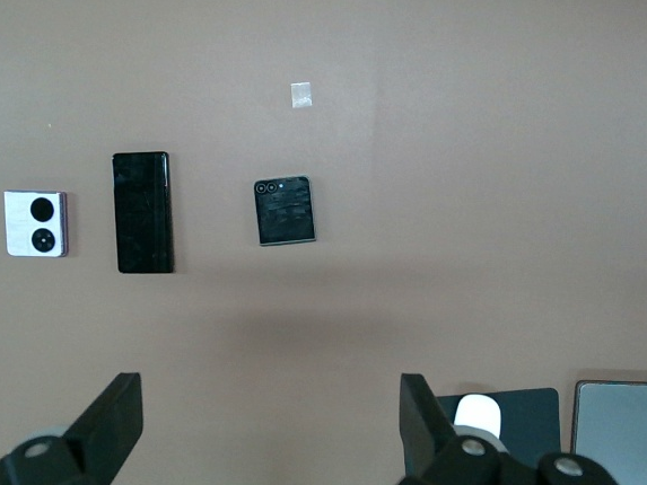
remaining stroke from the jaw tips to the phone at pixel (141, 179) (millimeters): 399
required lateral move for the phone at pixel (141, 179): left
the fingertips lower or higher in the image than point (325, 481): higher
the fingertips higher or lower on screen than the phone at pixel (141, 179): lower
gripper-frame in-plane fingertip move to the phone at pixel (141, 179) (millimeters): left: 191 / up: 78
